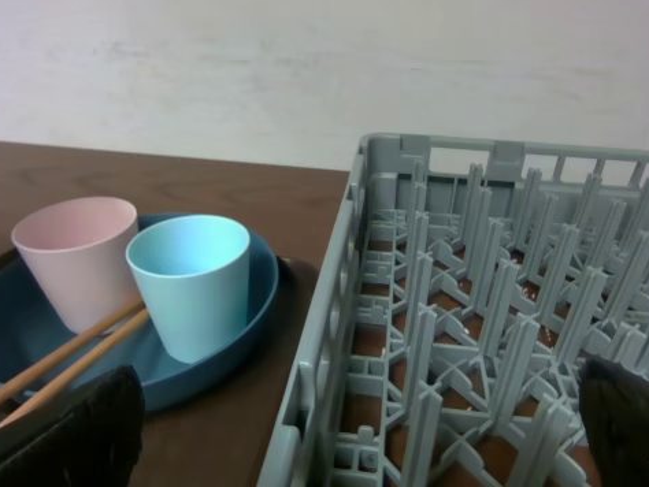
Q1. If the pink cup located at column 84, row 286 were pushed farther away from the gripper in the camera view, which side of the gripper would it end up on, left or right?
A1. left

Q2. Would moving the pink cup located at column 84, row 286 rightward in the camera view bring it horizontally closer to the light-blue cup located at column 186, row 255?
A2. yes

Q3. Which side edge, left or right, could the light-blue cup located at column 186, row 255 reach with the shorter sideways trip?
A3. left

